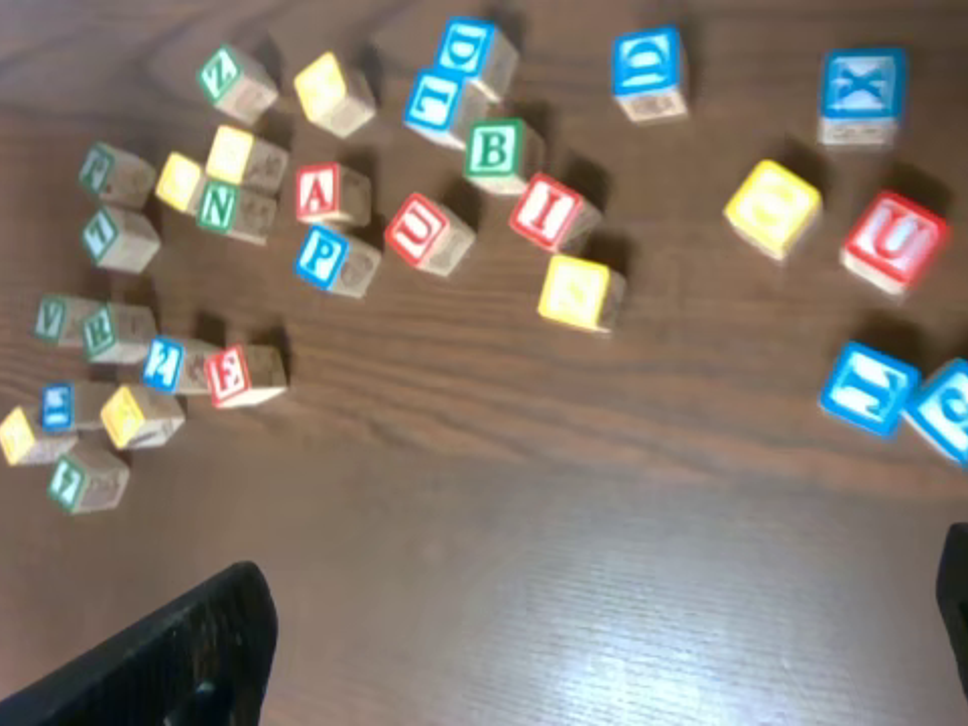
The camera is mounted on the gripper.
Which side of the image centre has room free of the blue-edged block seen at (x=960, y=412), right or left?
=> Left.
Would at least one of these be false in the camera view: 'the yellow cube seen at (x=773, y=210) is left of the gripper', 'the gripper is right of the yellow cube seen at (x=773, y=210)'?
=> Yes.
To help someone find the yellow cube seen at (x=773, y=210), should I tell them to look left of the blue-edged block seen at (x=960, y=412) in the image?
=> Yes.
